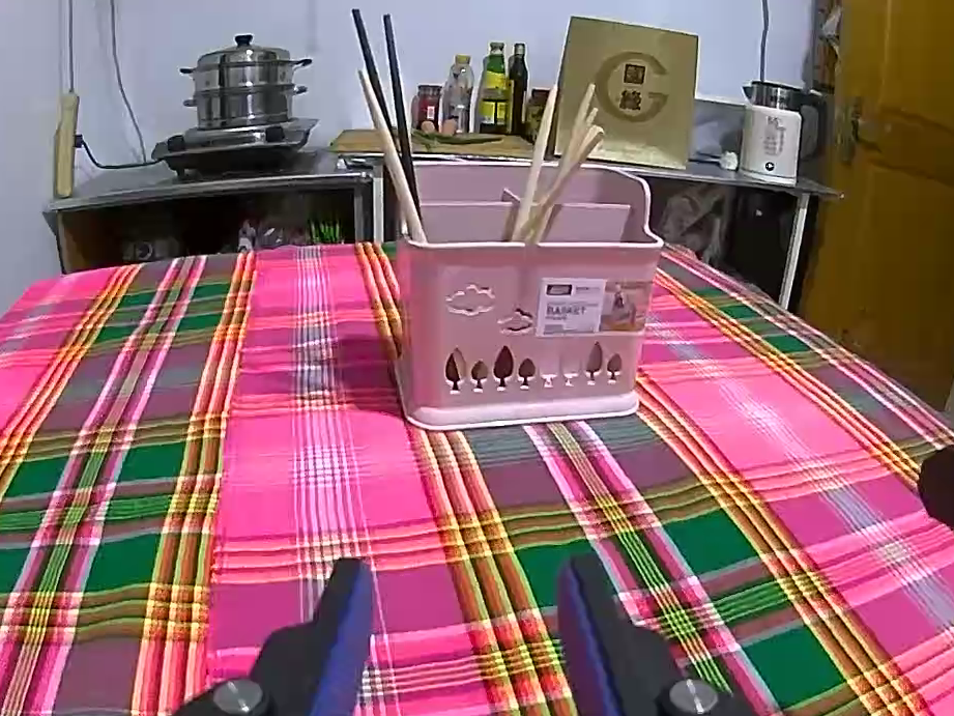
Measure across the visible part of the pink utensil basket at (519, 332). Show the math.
Physical size ≈ 14.3 cm
Opposite edges: (400, 295), (649, 297)
Size in the image = sqrt((649 - 400)^2 + (297 - 295)^2) = 249 px
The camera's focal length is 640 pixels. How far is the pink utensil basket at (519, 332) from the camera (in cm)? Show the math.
Depth = focal length * physical size / size in the image = 640 * 14.3 / 249 = 36.8 cm
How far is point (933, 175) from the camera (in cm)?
137.9
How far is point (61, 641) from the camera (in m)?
0.22
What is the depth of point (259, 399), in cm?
39.3
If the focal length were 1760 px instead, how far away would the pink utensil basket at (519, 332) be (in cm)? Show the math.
Depth = focal length * physical size / size in the image = 1760 * 14.3 / 249 = 101.1 cm
